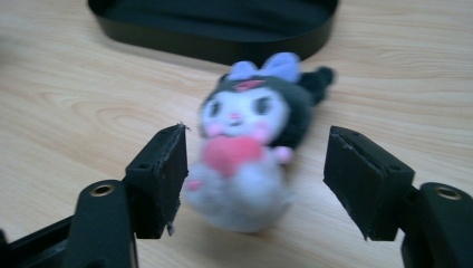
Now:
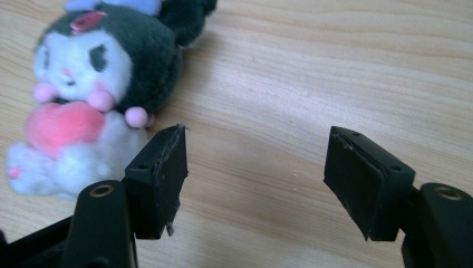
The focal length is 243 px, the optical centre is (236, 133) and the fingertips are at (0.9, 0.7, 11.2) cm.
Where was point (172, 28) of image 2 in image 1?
[310, 92]
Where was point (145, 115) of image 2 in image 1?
[291, 154]
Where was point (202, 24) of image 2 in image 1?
[324, 93]
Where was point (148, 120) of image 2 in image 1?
[292, 158]
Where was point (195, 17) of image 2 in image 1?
[322, 87]
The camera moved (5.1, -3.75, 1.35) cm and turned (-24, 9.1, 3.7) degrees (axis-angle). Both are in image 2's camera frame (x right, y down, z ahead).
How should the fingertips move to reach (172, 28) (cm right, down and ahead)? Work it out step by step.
Same point in image 1: (310, 92)
Lens distortion: small
Without the rotation = (310, 92) rotated by (24, -9.1, -3.7) degrees = (272, -29)
Parallax in x = 272 - 172 = 100 px
Pixels from centre = 272 - 236 = 36 px
Depth = (focal length * move right - pixels from centre * move ahead) / parallax = (243 * 5.1 - 36 * 1.35) / 100 = (1239.3 - 48.6) / 100 = 1190.7 / 100 = 11.9 cm
Right of the camera = (x - centre x) * depth / focal length = (172 - 236) * 11.9 / 243 = -3.1 cm
Down from the camera = (y - centre y) * depth / focal length = (28 - 133) * 11.9 / 243 = -5.1 cm
From the fingertips = (right, down, depth) - fingertips = (-3.1, -5.1, 11.9) - (0.9, 0.7, 11.2) = (-4.0, -5.8, 0.7) cm
Is that point where the fingertips would close? no
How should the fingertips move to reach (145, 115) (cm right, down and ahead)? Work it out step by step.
Same point in image 1: (291, 154)
Lens distortion: small
Without the rotation = (291, 154) rotated by (24, -9.1, -3.7) degrees = (251, 47)
Parallax in x = 251 - 145 = 106 px
Pixels from centre = 251 - 236 = 15 px
Depth = (focal length * move right - pixels from centre * move ahead) / parallax = (243 * 5.1 - 15 * 1.35) / 106 = (1239.3 - 20.25) / 106 = 1219.05 / 106 = 11.5 cm
Right of the camera = (x - centre x) * depth / focal length = (145 - 236) * 11.5 / 243 = -4.3 cm
Down from the camera = (y - centre y) * depth / focal length = (115 - 133) * 11.5 / 243 = -0.9 cm
From the fingertips = (right, down, depth) - fingertips = (-4.3, -0.9, 11.5) - (0.9, 0.7, 11.2) = (-5.2, -1.6, 0.3) cm
Is that point where the fingertips would close? no
